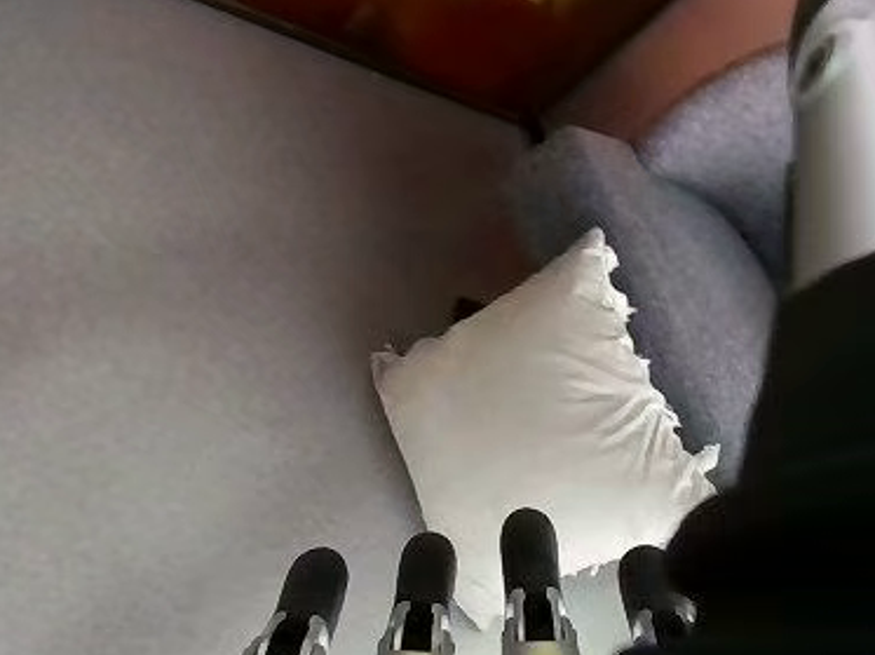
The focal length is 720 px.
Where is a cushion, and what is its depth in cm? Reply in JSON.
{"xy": [531, 407], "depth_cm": 93.1}
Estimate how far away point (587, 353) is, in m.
0.920
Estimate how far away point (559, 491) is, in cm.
92.3
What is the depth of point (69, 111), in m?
0.946
